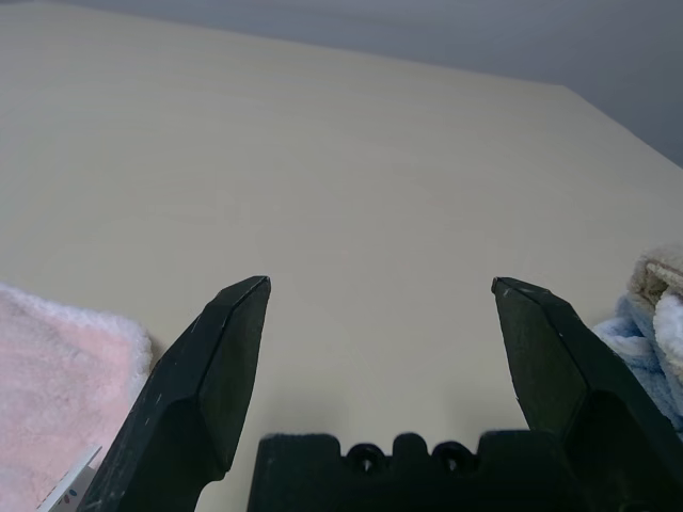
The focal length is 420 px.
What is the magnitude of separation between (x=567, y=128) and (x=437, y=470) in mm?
651

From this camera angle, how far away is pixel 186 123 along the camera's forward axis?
0.41 m

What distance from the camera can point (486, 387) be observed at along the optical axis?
7.32 inches

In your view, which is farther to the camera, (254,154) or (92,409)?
(254,154)

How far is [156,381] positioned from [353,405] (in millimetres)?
108

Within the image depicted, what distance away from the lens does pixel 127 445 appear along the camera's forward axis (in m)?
0.07

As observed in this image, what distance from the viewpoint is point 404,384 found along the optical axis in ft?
0.59

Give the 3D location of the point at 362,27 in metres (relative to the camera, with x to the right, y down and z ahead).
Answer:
(0.058, -0.451, 0.815)

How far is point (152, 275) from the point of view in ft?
0.71

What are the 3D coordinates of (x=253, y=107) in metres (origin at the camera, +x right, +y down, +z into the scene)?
(-0.090, -0.171, 0.475)

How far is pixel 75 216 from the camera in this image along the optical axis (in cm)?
25.3

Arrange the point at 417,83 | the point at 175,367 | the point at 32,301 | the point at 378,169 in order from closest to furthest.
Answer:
1. the point at 175,367
2. the point at 32,301
3. the point at 378,169
4. the point at 417,83

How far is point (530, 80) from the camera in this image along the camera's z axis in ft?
2.77

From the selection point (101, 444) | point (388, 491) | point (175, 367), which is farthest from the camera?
point (101, 444)

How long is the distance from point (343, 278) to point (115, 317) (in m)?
0.12

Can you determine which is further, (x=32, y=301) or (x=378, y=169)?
(x=378, y=169)

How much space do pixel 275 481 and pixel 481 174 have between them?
0.39 meters

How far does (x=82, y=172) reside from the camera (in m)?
0.30

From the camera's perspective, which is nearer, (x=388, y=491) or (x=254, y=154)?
(x=388, y=491)

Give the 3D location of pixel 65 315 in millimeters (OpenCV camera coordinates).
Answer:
(-115, 25, 180)

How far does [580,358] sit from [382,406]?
0.10m

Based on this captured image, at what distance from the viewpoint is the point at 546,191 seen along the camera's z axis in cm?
38.6
